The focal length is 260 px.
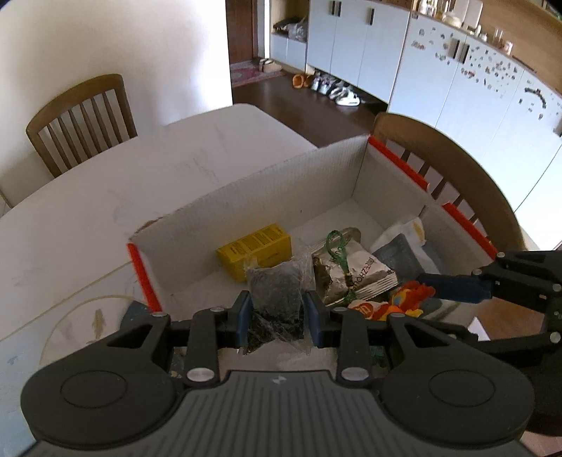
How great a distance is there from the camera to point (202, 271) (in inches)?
11.10

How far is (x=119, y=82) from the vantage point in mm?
744

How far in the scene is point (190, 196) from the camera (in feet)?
1.204

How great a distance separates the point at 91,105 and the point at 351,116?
184.9cm

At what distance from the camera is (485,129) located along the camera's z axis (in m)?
1.164

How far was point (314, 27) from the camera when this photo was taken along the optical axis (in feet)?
5.937

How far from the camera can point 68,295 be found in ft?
0.872

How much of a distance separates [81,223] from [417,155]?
25.96 inches

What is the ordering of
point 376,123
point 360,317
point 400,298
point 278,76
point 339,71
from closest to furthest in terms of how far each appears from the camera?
point 360,317
point 400,298
point 376,123
point 339,71
point 278,76

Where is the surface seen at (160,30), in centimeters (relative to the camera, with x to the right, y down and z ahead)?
(-49.2, -84.4, 76.1)

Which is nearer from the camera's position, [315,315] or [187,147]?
[315,315]

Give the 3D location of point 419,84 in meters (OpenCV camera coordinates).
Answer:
(0.964, -1.026, 1.398)

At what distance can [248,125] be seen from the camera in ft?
1.561

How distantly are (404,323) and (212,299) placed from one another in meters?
0.226

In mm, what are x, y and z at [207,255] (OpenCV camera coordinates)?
(-75, 22, 269)

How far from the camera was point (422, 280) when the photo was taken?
0.541 feet

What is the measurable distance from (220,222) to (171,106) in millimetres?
1115

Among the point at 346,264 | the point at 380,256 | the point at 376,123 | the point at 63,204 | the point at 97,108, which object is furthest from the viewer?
the point at 97,108

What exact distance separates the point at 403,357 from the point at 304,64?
2757 mm

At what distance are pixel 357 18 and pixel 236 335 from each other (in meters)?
2.242

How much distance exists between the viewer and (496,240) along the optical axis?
36.2 centimetres

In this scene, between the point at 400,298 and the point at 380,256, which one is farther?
the point at 380,256

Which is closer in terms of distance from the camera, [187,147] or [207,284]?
[207,284]
